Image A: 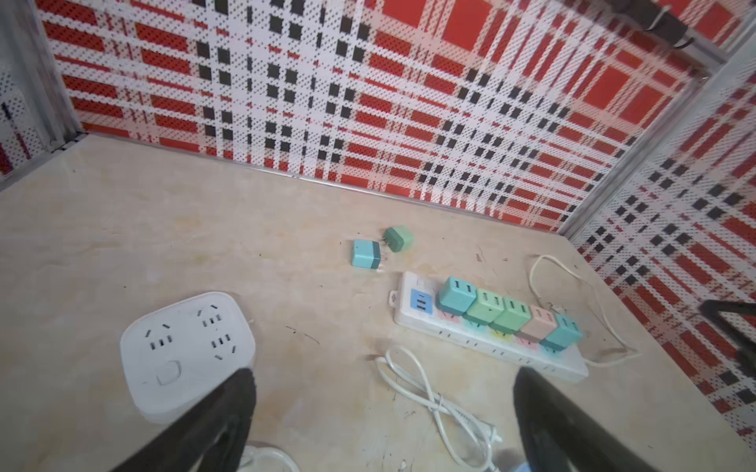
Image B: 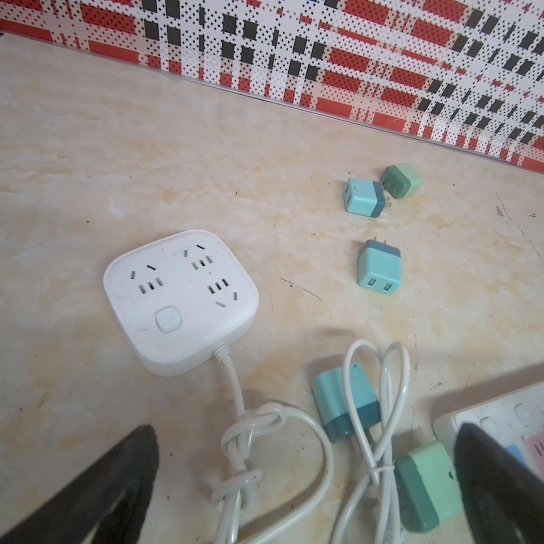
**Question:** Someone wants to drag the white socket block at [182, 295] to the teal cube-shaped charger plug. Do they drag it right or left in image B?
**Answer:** right

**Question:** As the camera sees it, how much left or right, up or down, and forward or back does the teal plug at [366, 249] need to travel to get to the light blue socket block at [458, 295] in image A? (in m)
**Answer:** right 0.130 m, down 0.055 m and back 0.070 m

